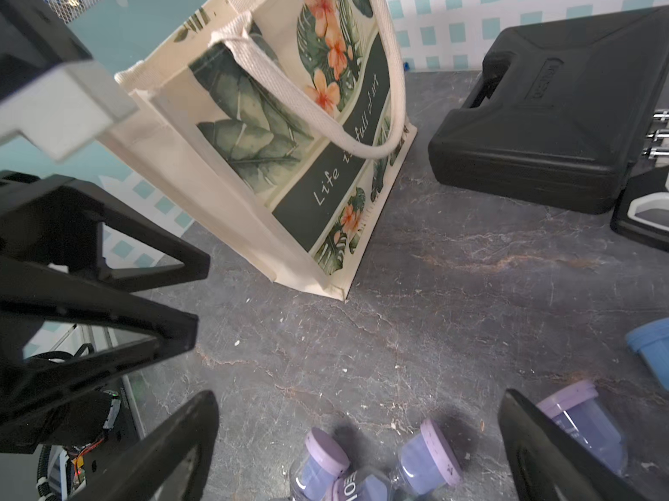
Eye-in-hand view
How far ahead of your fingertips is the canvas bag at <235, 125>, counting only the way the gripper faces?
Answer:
16.5 cm
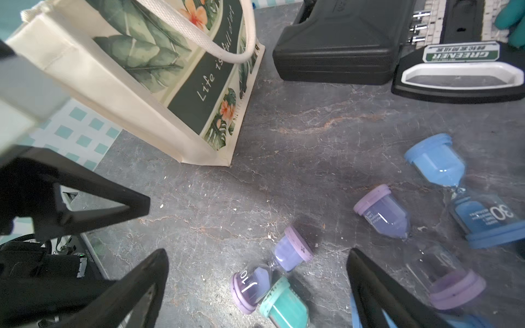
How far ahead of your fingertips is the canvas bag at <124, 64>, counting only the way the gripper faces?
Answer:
14.0 cm
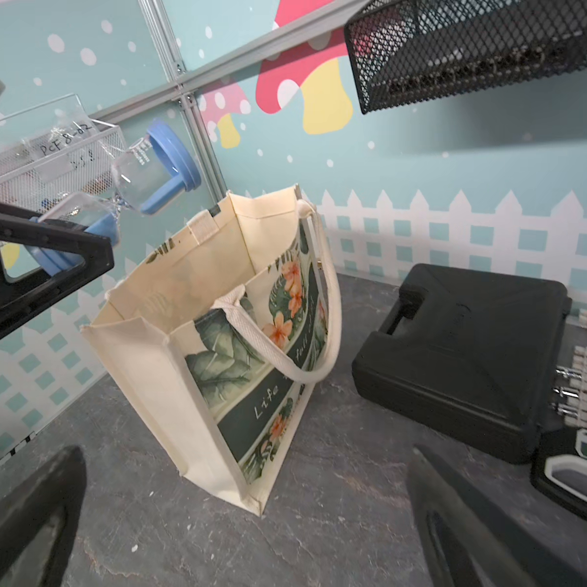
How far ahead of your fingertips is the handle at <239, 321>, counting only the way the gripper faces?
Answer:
17.8 cm
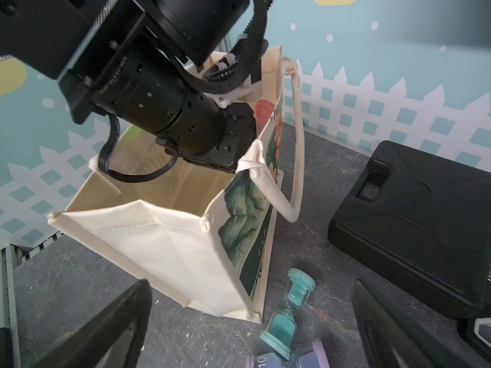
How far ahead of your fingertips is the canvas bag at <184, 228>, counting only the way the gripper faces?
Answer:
5.3 cm
